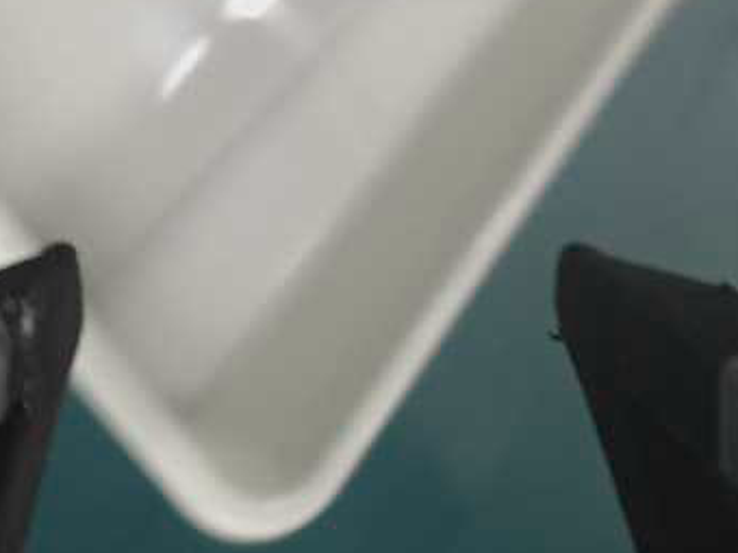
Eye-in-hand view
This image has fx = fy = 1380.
Locate the case with one point. -> column 222, row 22
In this image, is the spot at pixel column 166, row 384 over 0.49 m away from the camera? Write 1 for yes and 0 for no. -> 0
